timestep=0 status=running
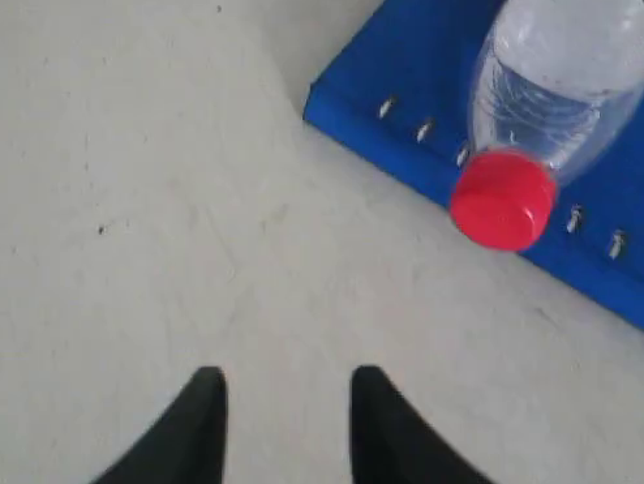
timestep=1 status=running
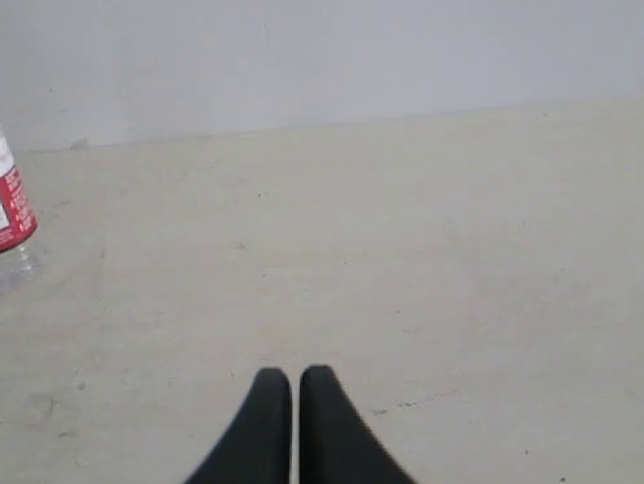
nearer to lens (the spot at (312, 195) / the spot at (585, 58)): the spot at (312, 195)
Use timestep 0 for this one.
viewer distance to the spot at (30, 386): 22.7 cm
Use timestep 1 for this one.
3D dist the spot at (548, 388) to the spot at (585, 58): 42.3 cm
